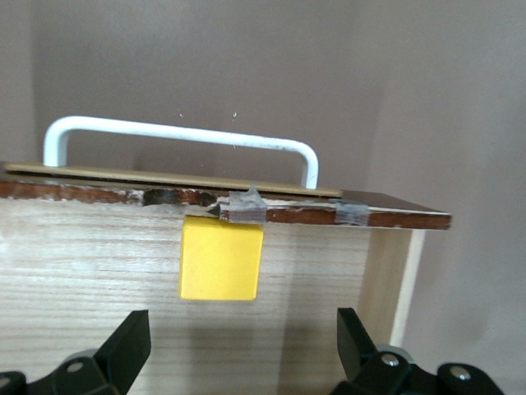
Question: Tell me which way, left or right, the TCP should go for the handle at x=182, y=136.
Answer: That's left.

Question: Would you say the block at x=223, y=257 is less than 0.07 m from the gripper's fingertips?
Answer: yep

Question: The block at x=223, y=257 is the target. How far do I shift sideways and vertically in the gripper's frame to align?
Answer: The in-plane displacement from the gripper axis to the block at x=223, y=257 amounts to 0.013 m to the left and 0.023 m up.

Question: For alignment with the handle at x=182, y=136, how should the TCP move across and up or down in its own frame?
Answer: The gripper should go 0.038 m to the left and 0.093 m up.

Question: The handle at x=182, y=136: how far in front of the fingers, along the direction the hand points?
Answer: Close to 0.036 m.

